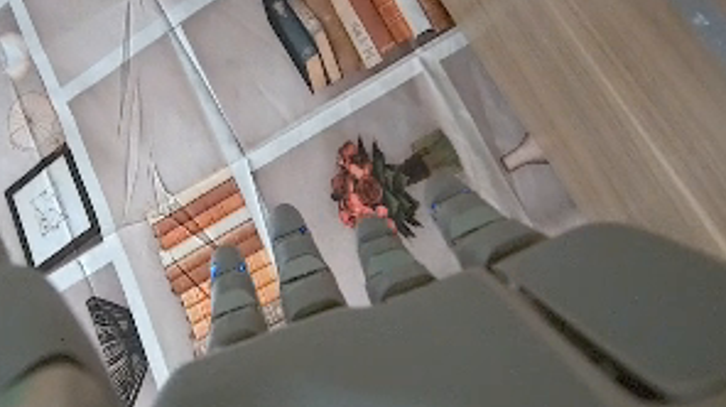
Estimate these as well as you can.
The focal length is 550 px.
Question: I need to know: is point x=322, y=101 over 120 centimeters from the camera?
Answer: Nope.

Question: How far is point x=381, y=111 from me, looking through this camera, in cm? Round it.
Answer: ~52 centimeters.

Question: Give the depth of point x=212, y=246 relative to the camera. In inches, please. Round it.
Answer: ~21 inches.

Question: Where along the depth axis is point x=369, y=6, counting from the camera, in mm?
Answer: ~529 millimeters.

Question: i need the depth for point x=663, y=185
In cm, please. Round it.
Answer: ~36 centimeters.

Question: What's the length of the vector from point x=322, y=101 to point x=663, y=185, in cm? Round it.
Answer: ~27 centimeters.

